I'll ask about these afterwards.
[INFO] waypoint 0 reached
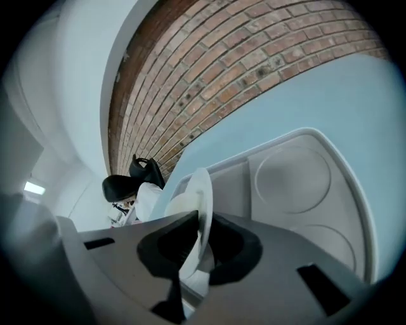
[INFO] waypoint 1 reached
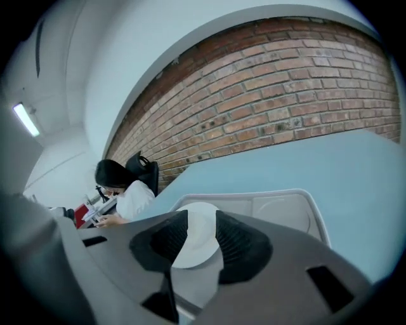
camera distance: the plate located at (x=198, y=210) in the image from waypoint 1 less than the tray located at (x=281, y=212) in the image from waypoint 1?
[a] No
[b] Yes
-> a
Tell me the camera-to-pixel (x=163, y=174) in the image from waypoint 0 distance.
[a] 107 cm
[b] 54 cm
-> a
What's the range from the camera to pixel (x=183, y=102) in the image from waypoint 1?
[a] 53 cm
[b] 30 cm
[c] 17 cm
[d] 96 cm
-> a
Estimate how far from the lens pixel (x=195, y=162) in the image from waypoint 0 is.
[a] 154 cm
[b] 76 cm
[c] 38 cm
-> c
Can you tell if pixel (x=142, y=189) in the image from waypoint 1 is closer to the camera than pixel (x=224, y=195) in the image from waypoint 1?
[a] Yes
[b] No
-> b
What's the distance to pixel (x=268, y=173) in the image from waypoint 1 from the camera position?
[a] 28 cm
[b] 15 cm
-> a
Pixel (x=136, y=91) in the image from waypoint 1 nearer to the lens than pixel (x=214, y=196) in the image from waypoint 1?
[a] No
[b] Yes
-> a
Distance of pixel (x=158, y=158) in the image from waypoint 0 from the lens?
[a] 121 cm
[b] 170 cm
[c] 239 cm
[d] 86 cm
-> d
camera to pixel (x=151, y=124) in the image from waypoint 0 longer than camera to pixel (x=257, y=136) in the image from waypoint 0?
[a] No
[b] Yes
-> b
